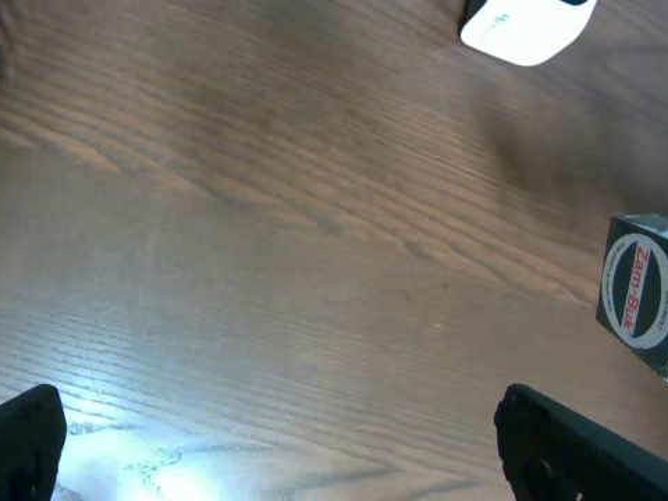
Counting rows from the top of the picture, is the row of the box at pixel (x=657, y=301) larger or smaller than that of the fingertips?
smaller
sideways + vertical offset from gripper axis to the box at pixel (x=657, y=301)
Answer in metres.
0.172 m to the right, 0.037 m down
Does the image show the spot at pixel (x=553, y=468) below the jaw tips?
yes
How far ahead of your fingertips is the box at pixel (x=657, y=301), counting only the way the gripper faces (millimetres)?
101 mm
